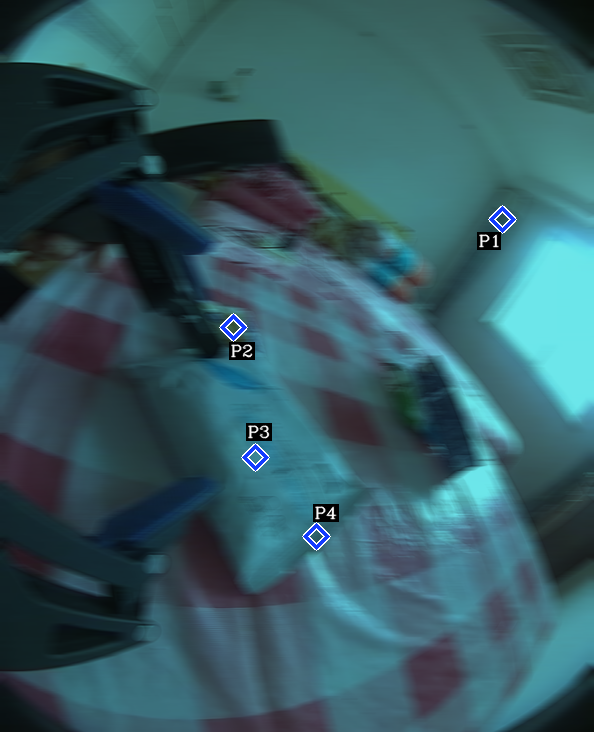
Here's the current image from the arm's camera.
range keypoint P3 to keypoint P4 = 2.0 in.
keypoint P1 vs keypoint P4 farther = Keypoint P1.
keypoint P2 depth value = 9.0 in.
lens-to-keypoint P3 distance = 5.2 in.
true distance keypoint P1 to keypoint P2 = 136.2 in.
